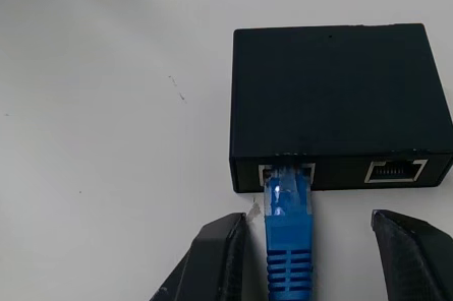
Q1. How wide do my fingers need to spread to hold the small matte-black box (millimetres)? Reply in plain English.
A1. Roughly 54 mm.

